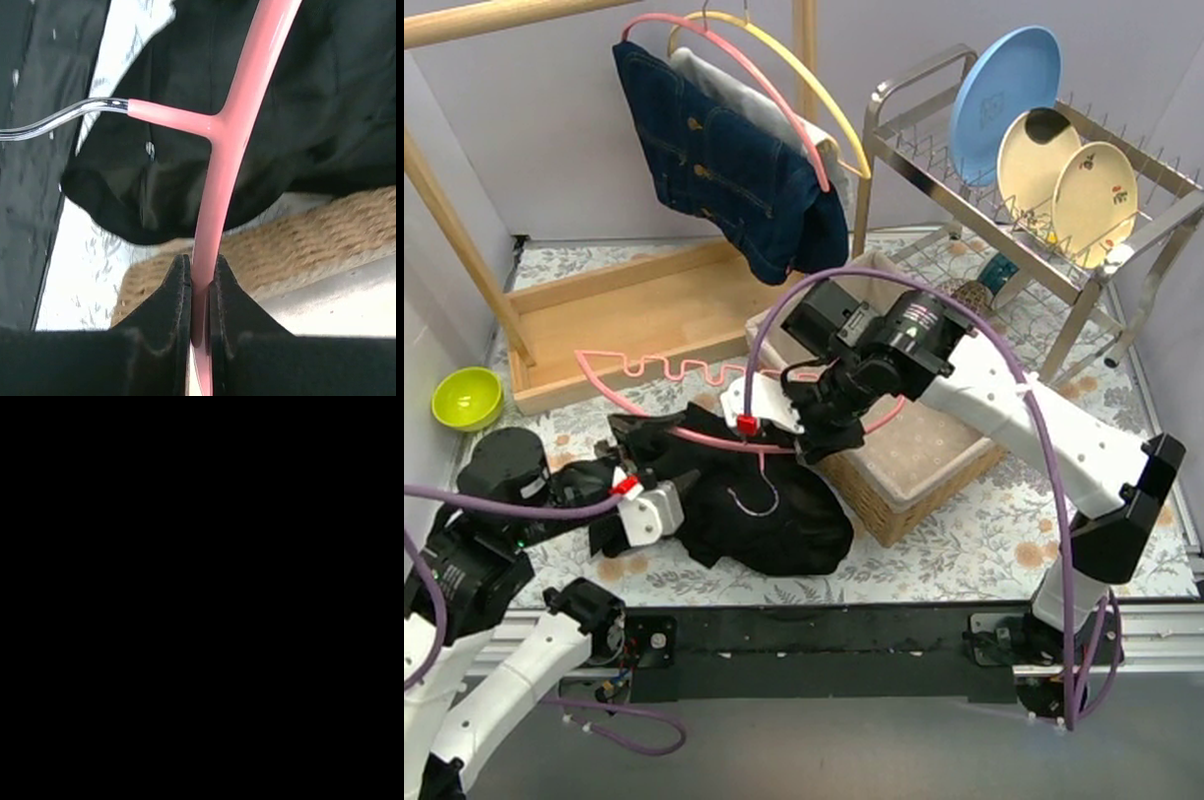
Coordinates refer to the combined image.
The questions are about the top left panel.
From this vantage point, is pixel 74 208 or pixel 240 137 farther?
pixel 74 208

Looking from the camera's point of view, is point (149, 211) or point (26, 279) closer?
point (149, 211)

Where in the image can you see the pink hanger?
[235, 119]

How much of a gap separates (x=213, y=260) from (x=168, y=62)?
193mm

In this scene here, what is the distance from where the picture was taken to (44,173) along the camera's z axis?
0.386 meters

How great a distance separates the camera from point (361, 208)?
35.6cm

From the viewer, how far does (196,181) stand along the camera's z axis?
1.077 ft

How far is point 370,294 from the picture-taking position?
224mm

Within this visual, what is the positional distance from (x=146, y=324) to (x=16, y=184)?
35.2 cm

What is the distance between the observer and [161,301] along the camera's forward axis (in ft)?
0.310

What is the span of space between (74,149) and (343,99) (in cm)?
25.4

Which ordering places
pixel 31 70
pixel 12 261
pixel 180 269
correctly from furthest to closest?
pixel 12 261 → pixel 31 70 → pixel 180 269

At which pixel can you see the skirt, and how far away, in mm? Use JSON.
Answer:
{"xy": [334, 89], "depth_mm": 233}

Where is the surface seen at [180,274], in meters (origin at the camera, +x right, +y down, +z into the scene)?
(-0.005, 0.023, 0.117)

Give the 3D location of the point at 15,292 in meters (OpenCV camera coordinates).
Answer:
(-0.196, 0.102, 0.413)

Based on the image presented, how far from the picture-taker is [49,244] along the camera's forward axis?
40.2 centimetres

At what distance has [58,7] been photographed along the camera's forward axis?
1.161ft

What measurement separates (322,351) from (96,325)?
42.7 centimetres

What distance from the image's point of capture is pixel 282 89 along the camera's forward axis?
0.245 m
